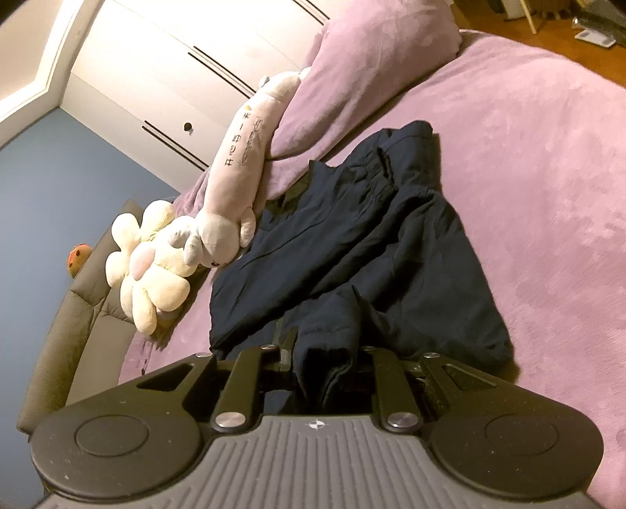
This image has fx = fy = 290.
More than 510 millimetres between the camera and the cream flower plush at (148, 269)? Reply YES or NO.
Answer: YES
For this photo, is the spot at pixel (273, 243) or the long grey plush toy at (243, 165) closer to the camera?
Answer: It's the spot at pixel (273, 243).
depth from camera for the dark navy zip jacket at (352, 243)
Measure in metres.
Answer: Maybe 0.345 metres.
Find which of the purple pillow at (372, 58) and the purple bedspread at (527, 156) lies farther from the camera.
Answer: It would be the purple pillow.
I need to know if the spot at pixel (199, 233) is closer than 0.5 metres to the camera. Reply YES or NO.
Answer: NO
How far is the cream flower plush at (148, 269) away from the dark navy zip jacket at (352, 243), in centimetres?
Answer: My estimate is 89.7 centimetres.
